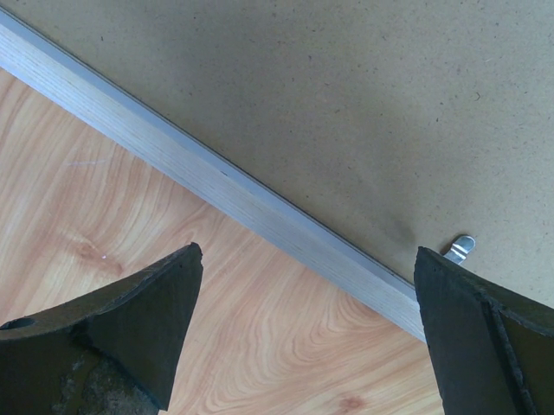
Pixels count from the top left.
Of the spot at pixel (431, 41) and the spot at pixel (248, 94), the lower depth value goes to the spot at pixel (431, 41).
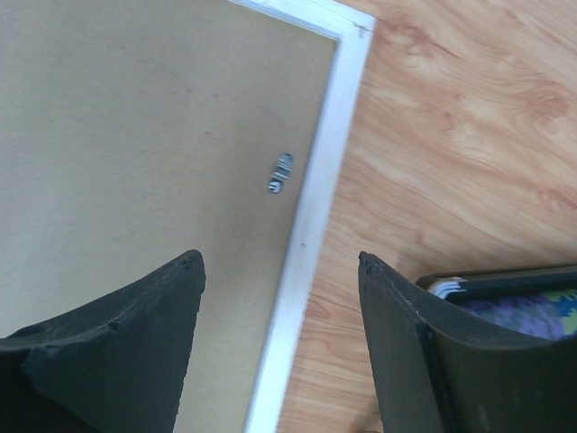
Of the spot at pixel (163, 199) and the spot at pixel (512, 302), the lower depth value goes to the spot at pixel (163, 199).
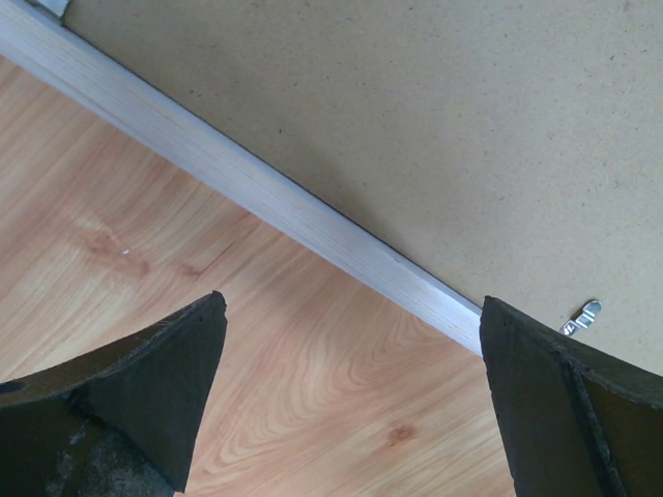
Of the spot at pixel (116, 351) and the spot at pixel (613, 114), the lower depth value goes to the spot at pixel (116, 351).
